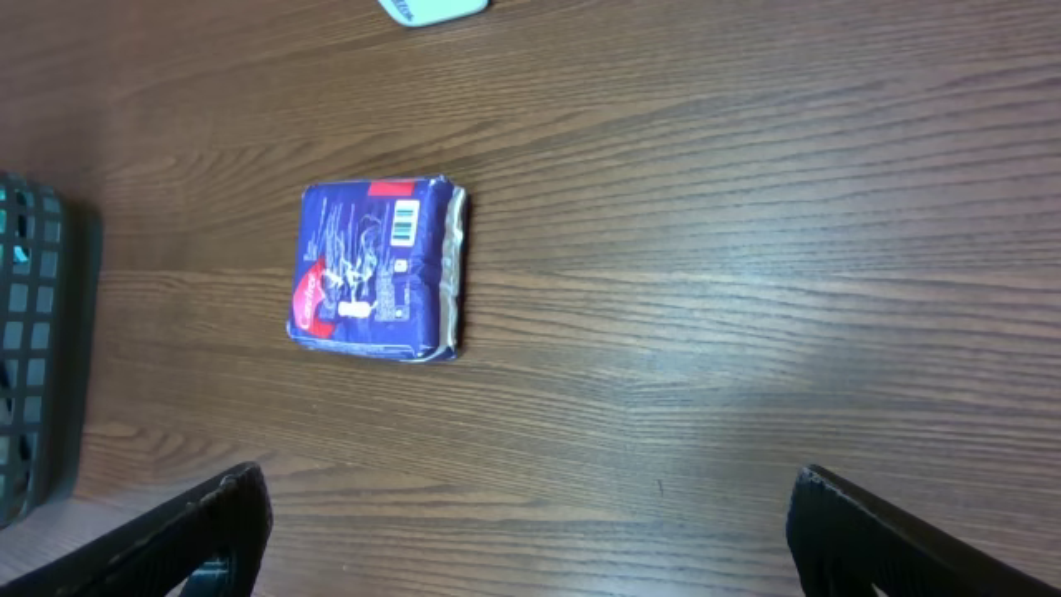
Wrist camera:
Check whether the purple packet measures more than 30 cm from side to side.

No

